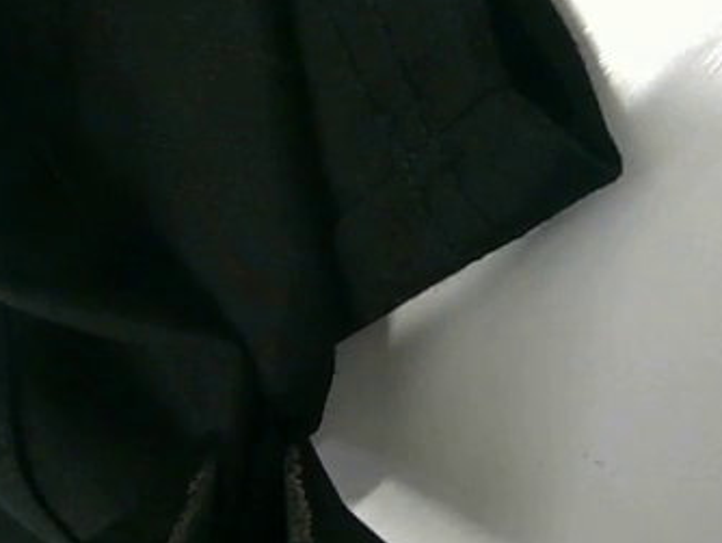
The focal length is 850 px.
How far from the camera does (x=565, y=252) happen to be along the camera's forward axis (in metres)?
0.122

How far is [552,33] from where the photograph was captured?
11.2cm

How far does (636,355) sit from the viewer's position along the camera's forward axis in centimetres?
11.9

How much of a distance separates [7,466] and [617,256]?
0.397ft

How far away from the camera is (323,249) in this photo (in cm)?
13.0

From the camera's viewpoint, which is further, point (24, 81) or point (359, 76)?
point (24, 81)

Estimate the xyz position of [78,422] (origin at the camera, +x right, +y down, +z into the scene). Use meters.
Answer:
(-0.055, 0.029, 0.159)

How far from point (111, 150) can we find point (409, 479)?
7.7cm

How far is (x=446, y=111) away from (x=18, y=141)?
3.18 inches

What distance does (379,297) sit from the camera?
0.130 meters

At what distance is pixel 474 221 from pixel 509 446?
38 millimetres

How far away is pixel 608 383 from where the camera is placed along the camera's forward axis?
12.3 centimetres

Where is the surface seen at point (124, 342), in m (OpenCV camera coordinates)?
(-0.045, 0.013, 0.157)

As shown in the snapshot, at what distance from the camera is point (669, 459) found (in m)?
0.120

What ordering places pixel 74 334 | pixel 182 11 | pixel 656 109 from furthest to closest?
1. pixel 74 334
2. pixel 182 11
3. pixel 656 109

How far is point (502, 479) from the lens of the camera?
13.6 cm

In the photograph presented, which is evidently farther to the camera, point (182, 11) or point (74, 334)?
point (74, 334)

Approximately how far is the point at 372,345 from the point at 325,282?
0.059ft

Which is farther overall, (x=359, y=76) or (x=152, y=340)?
(x=152, y=340)

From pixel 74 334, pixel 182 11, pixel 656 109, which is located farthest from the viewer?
pixel 74 334

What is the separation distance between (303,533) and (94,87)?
9.0cm

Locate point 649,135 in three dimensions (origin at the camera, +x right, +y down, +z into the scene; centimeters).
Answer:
(3.6, -1.7, 11.2)

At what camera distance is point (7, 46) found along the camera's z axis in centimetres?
14.9
